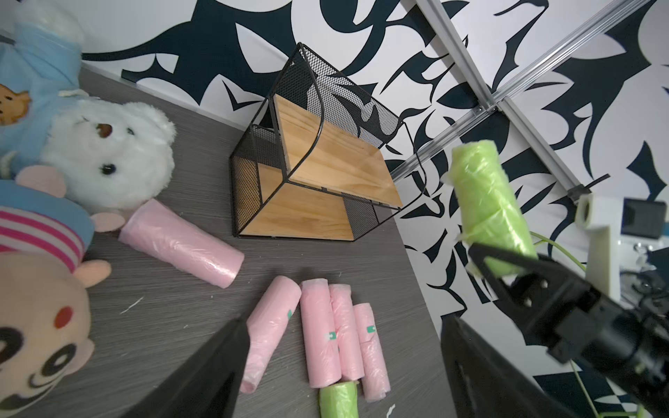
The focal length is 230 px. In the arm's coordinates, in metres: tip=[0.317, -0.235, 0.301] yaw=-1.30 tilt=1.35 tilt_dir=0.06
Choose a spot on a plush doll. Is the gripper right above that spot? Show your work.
Plush doll: at (105, 142)
Going straight down, the gripper lands at: (155, 407)
Offset right in the image ≈ -0.160 m
Offset up in the image ≈ 0.173 m
Image right, in the arm's axes = (cos(yaw), sin(yaw)) = (cos(-1.30), sin(-1.30)) = (0.267, -0.964)
Image up, in the arm's axes = (-sin(yaw), cos(yaw)) = (0.964, 0.267)
Move = offset right × image right + offset up × image up = -0.160 × (0.267, -0.964) + 0.173 × (0.964, 0.267) = (0.124, 0.200) m
Goal = tip + move = (0.317, -0.235) + (0.124, 0.200) = (0.441, -0.035) m
Distance to move = √(0.124² + 0.200²) = 0.235 m
Lined up (within 0.02 m)? 0.235 ≥ 0.02, so no
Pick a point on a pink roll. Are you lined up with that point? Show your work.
Pink roll: at (156, 232)
Going straight down, the gripper lands at: (155, 407)
Offset right in the image ≈ -0.083 m
Offset up in the image ≈ 0.140 m
Image right, in the arm's axes = (cos(yaw), sin(yaw)) = (cos(-1.30), sin(-1.30)) = (0.267, -0.964)
Image up, in the arm's axes = (-sin(yaw), cos(yaw)) = (0.964, 0.267)
Move = offset right × image right + offset up × image up = -0.083 × (0.267, -0.964) + 0.140 × (0.964, 0.267) = (0.113, 0.117) m
Goal = tip + move = (0.317, -0.235) + (0.113, 0.117) = (0.430, -0.118) m
Distance to move = √(0.113² + 0.117²) = 0.163 m
Lined up (within 0.02 m)? 0.163 ≥ 0.02, so no
